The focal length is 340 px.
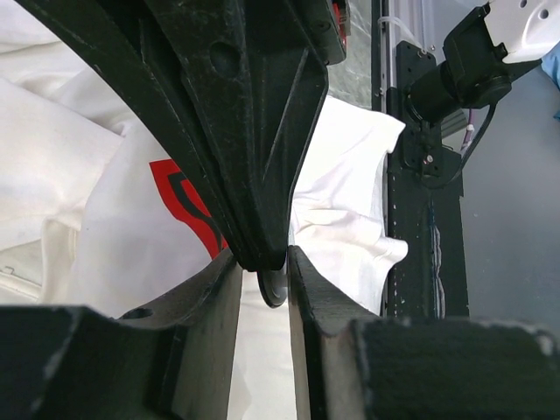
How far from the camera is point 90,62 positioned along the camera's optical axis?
0.084 meters

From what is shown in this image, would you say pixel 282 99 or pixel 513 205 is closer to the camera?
pixel 282 99

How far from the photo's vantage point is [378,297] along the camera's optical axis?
385mm

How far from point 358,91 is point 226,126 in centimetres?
39.2

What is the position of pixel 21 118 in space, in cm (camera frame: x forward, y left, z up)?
(24.5, 18.6, 6.8)

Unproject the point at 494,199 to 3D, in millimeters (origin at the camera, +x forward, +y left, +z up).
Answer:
(500, -318, 18)

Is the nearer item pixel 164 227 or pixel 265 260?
pixel 265 260

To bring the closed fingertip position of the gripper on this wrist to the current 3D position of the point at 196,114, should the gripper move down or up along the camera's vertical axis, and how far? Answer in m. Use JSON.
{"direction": "up", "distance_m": 0.045}

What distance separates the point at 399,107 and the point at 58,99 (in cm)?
38.5

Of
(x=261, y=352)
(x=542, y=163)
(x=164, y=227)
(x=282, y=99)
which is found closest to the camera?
(x=282, y=99)

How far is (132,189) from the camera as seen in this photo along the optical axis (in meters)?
0.209

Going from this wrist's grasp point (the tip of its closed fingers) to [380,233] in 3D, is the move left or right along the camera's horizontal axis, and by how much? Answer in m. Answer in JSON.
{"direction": "right", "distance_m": 0.109}

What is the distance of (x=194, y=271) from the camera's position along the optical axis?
16.3 cm

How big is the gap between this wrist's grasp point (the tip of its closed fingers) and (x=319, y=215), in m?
0.207

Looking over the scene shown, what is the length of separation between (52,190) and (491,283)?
0.509 meters

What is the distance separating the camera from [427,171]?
44.2 cm

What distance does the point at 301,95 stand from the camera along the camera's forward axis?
13.1 centimetres

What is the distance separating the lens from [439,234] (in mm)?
432

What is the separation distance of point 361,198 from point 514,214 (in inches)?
11.31

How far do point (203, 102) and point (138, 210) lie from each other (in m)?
0.137

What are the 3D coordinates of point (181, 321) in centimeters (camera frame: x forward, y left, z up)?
(6.7, 1.9, -2.2)

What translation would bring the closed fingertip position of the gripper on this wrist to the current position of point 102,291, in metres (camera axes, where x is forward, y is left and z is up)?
(0.035, 0.090, -0.026)

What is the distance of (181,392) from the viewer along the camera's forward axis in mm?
65

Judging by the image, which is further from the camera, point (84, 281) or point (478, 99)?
point (478, 99)

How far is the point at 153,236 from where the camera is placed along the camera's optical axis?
0.597 feet

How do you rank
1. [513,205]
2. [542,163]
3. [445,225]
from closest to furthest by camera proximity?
[445,225] → [513,205] → [542,163]

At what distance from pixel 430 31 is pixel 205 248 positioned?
0.549m
